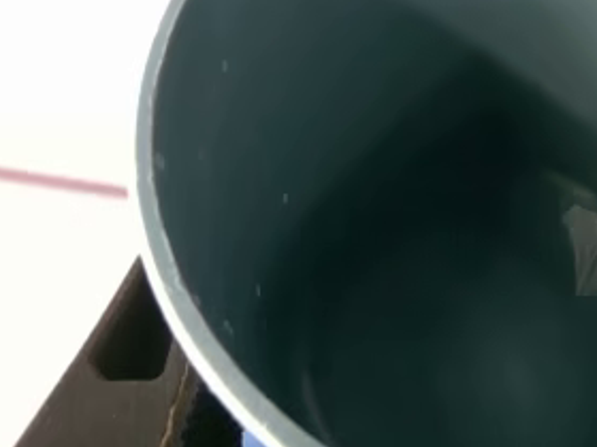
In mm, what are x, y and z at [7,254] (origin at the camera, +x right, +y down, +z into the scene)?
(-186, 19, 475)

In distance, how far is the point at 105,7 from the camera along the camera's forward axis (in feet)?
1.355

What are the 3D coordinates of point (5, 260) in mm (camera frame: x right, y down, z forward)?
(-187, 24, 477)

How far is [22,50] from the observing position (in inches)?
16.91

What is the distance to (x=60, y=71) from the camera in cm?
43.5

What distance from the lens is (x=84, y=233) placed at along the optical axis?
467mm

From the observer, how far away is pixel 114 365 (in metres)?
0.086

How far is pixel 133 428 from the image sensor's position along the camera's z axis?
0.077m

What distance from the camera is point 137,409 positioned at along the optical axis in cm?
7.9

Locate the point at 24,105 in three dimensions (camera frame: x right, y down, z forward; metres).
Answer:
(-0.167, -0.074, 0.448)

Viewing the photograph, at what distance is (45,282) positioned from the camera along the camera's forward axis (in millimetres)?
478

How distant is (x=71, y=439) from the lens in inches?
3.03
